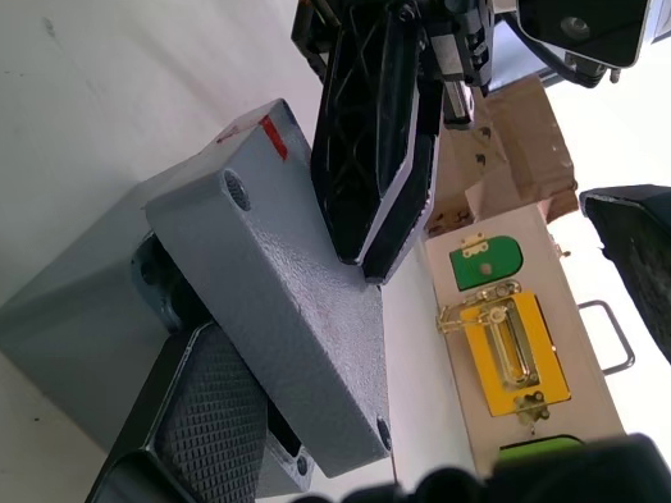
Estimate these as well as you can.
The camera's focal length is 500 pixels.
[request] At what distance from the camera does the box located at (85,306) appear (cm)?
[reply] 9.4
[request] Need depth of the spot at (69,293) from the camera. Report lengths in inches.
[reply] 3.7
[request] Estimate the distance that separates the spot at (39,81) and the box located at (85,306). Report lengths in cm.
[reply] 6.9
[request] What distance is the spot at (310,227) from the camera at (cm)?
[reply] 10.9
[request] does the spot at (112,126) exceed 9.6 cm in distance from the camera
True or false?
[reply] true
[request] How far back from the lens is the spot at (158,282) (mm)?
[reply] 92
